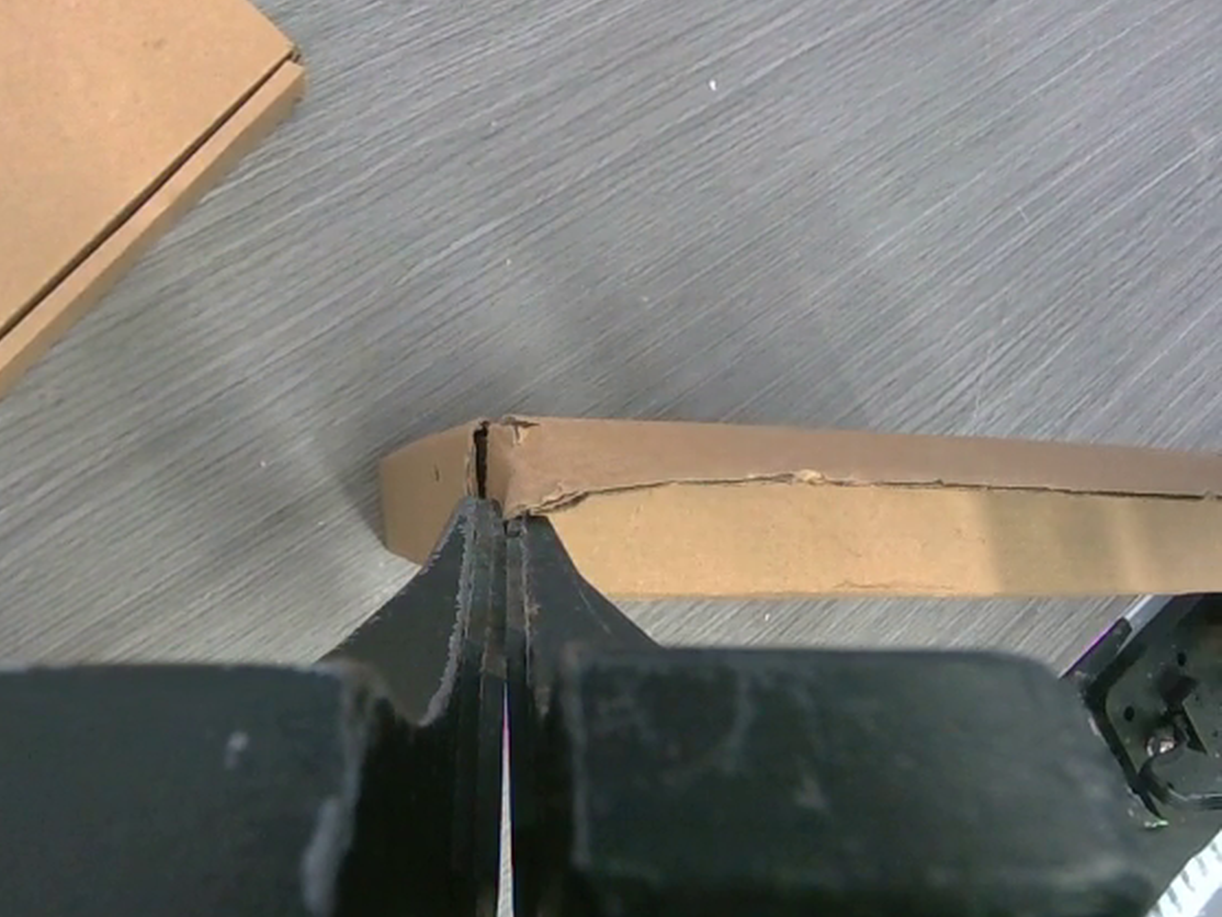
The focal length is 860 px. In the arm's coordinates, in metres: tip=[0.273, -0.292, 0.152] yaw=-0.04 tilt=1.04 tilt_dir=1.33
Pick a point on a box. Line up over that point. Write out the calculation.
Box: at (44, 75)
Going straight down, the gripper lands at: (382, 528)
Offset right in the image: about -0.096 m
Offset up in the image: about 0.118 m
Image right, in the arm's axes = (cos(yaw), sin(yaw)) = (cos(-0.04), sin(-0.04)) = (0.999, -0.040)
Image up, in the arm's axes = (-sin(yaw), cos(yaw)) = (0.040, 0.999)
Move = offset right * image right + offset up * image up = -0.096 * (0.999, -0.040) + 0.118 * (0.040, 0.999) = (-0.091, 0.122) m
Target = tip + move = (0.273, -0.292) + (-0.091, 0.122) = (0.182, -0.170) m
Distance to move = sqrt((-0.091)^2 + 0.122^2) = 0.152 m
Lined up before the move (within 0.02 m)? 0.152 >= 0.02, so no
